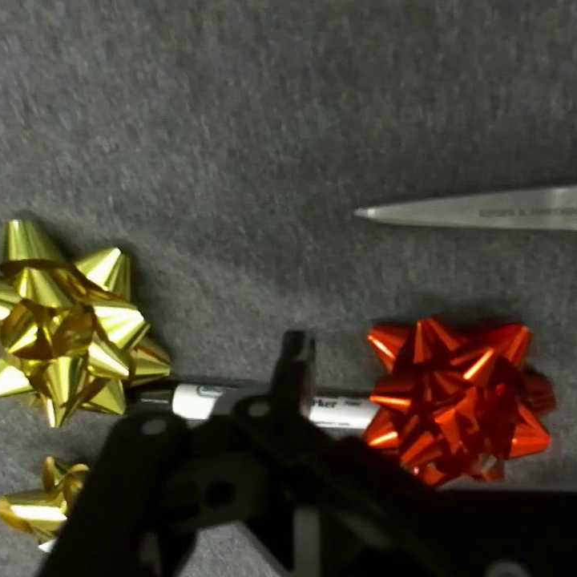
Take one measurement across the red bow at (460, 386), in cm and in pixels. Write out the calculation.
Real size ≈ 4.9 cm
Edge pixels: (457, 479), (463, 329)
Size in pixels = √((463 - 457)² + (479 - 329)²) = 150 px
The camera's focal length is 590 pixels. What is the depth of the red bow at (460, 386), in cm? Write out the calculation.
Depth = focal length · real size / size in pixels = 590 · 4.9 / 150 = 19.3 cm
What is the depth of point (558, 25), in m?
0.142
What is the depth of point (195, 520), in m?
0.114
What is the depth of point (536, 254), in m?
0.177
